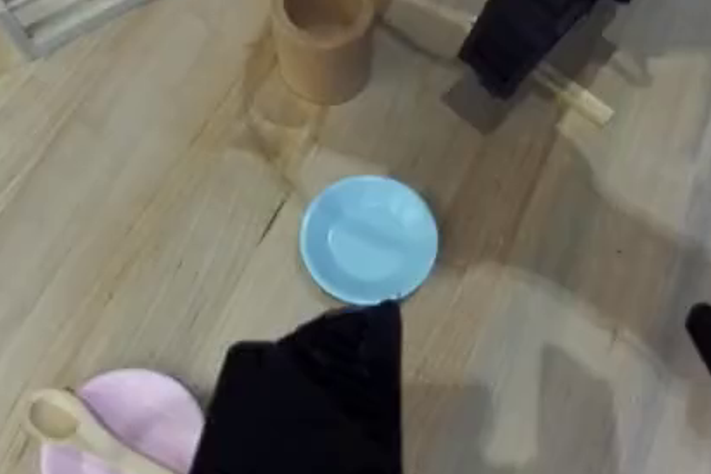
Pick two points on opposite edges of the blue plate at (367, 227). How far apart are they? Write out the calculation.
True span: about 7.9 cm
Edges: (300, 241), (436, 241)
Span in pixels = 436 - 300 = 136 px
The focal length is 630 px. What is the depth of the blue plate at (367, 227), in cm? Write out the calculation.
Distance = focal length * true span / span in pixels = 630 * 7.9 / 136 = 36.6 cm
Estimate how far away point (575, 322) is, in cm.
37.1
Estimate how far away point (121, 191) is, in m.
0.366
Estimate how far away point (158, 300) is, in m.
0.349
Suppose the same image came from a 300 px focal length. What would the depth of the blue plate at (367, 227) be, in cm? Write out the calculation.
Distance = focal length * true span / span in pixels = 300 * 7.9 / 136 = 17.4 cm
